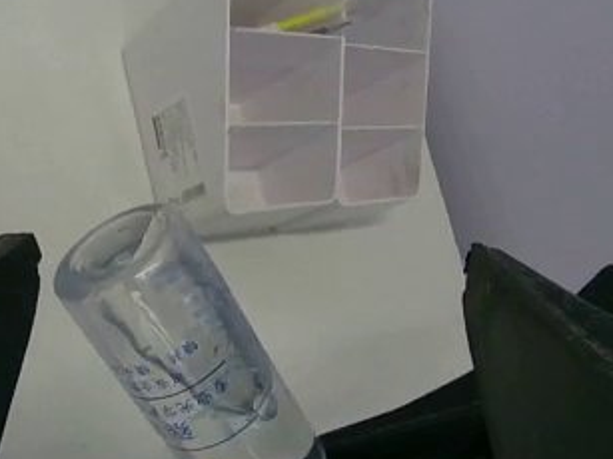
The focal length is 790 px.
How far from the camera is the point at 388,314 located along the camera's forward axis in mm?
636

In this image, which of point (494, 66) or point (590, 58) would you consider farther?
point (494, 66)

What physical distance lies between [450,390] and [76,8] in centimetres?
38.8

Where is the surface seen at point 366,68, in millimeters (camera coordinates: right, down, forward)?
(43, -117, 565)

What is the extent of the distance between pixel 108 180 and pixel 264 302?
0.456 feet

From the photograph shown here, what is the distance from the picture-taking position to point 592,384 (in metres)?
0.090

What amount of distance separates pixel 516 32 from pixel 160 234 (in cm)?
63.6

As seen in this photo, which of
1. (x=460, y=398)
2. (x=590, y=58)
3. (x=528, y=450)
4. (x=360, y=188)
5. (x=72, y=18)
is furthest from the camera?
(x=590, y=58)

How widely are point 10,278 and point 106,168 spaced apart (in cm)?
36.4

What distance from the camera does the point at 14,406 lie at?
41.0cm

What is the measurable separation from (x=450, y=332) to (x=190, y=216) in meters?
0.298

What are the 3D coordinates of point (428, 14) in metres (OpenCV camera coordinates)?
(0.089, -0.157, 0.567)

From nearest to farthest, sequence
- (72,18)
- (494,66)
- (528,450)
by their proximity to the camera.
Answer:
1. (528,450)
2. (72,18)
3. (494,66)

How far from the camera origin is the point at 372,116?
1.950 feet

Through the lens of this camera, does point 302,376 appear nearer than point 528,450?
No

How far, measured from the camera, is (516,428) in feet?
0.392

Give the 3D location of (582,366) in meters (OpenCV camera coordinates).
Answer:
(0.032, 0.016, 0.093)

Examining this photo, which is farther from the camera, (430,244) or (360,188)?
(430,244)

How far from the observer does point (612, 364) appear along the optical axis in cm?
9.0

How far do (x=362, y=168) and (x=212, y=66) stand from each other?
7.47 inches

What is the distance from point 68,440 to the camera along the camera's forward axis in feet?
1.396

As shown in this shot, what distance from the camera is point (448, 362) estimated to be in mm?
674

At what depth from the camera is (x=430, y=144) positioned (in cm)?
80.2
